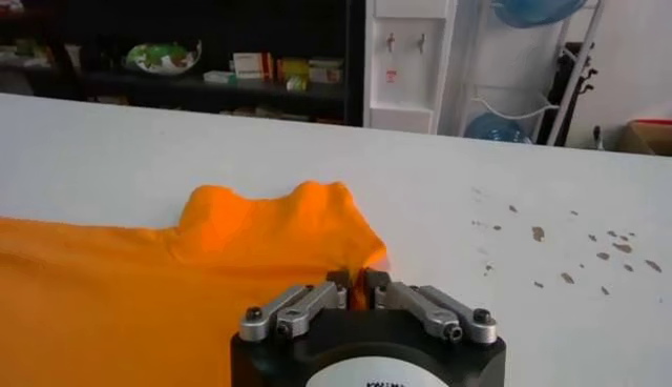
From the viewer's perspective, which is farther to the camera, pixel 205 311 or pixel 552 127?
pixel 552 127

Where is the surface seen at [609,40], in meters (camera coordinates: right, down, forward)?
(1.093, -0.624, 1.383)

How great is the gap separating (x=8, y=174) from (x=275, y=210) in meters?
0.29

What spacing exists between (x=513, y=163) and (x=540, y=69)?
141.2cm

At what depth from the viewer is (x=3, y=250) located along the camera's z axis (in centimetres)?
24.8

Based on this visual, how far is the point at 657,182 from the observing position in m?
0.31

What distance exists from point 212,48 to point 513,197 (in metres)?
1.81

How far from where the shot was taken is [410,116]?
53.05 inches

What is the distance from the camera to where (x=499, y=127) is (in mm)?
1430

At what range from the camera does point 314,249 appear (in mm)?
260

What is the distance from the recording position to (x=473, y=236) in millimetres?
259

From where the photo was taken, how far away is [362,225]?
26.0cm

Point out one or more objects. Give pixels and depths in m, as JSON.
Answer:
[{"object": "orange T-shirt", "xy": [137, 304], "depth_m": 0.241}, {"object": "bare table", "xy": [547, 199], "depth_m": 0.294}]

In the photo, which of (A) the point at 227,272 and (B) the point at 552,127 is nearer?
(A) the point at 227,272

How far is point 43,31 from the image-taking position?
1459 mm

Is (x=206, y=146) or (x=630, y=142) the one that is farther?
(x=630, y=142)

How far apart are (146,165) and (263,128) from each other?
133 mm

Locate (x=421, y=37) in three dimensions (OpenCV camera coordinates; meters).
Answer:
(0.282, -0.543, 1.183)
